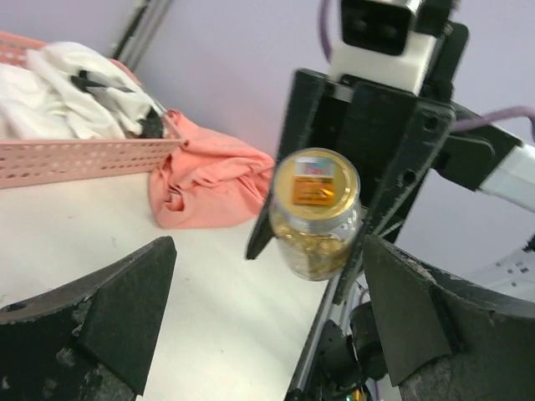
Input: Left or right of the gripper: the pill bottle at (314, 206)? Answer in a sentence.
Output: Aligning the TCP with the pill bottle at (314, 206) requires a shift to the right.
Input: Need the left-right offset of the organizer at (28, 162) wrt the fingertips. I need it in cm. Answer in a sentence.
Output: Seen from the wrist camera, the organizer at (28, 162) is offset from the fingertips by 27.2 centimetres to the left.
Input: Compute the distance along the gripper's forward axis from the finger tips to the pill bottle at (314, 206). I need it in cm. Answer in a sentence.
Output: The pill bottle at (314, 206) lies ahead of the gripper tips, along the gripper axis, by 1.0 centimetres.
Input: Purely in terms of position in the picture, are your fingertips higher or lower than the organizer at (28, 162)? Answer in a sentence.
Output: In the picture, the fingertips appear lower than the organizer at (28, 162).
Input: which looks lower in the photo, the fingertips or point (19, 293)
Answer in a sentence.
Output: In the photo, point (19, 293) appears lower than the fingertips.
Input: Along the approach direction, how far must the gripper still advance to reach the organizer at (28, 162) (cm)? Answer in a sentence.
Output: The axial distance from the jaws to the organizer at (28, 162) is 18.8 centimetres.
